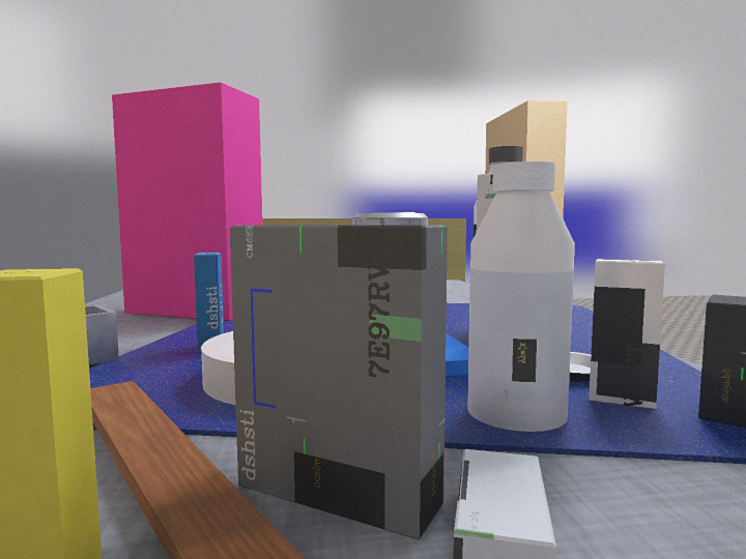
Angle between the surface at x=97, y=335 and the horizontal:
90°
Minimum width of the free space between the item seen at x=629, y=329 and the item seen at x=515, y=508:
11.6 centimetres
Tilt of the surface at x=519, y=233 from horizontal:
64°
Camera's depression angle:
6°
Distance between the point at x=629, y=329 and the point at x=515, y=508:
15.9 centimetres
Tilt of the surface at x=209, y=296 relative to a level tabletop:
90°
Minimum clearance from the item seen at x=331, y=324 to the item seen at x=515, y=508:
0.6 centimetres
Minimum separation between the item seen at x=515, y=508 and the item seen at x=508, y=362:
5.8 centimetres
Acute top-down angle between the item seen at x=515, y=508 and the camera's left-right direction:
77°
